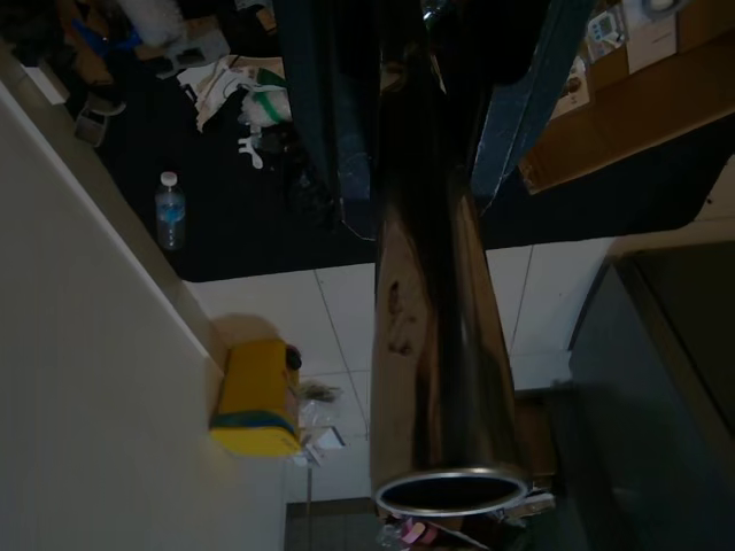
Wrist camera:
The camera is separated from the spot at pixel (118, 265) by 81.9 centimeters.
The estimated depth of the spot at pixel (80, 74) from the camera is 65.8 centimeters.
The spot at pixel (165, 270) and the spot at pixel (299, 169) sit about 42.4 centimeters from each other.
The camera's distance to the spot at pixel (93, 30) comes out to 58.1 centimeters.
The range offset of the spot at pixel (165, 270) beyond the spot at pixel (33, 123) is 29.1 centimeters.
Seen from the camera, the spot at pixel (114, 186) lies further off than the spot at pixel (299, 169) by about 11.0 centimeters.
